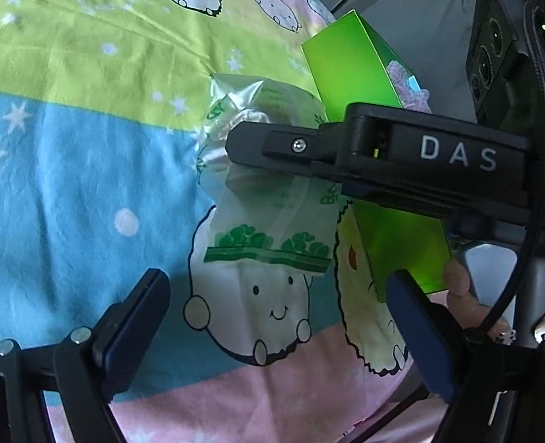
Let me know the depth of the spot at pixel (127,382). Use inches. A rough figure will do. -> 3
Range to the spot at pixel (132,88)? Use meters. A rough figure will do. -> 0.13
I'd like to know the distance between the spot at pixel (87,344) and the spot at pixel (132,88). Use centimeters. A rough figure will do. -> 12
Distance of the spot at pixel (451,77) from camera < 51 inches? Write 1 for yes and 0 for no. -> 1
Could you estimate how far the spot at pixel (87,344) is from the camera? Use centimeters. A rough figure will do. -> 7
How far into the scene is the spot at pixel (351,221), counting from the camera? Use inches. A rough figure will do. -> 10
